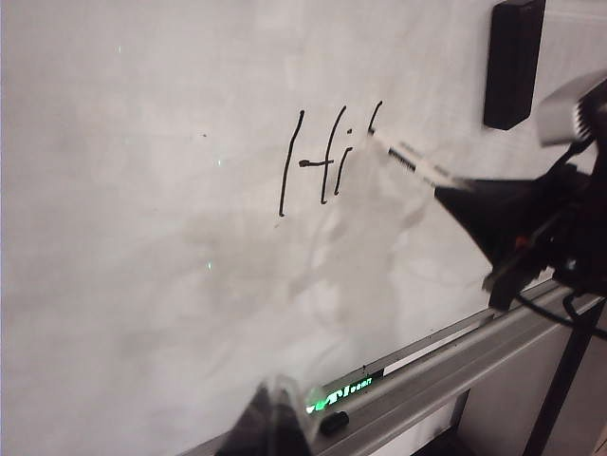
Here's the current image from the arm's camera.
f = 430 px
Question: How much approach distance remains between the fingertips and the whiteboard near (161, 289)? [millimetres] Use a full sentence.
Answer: The remaining forward travel before the fingers are even with the whiteboard near (161, 289) is 185 mm.

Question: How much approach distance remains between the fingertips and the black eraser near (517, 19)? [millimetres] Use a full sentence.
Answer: The remaining forward travel before the fingers are even with the black eraser near (517, 19) is 372 mm.

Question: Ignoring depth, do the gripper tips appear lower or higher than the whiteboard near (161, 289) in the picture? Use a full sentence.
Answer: In the picture, the gripper tips appear lower than the whiteboard near (161, 289).

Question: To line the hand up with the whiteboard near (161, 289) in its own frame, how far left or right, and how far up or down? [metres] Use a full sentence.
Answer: The sideways and vertical offset from the gripper's axis to the whiteboard near (161, 289) is 0.100 m left and 0.109 m down.

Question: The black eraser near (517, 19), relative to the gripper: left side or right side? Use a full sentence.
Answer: Relative to the end effector, the black eraser near (517, 19) falls on the right.

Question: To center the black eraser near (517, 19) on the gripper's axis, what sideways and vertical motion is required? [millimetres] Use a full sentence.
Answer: The alignment correction needed for the black eraser near (517, 19) in the tool frame is 192 mm right and 55 mm up.

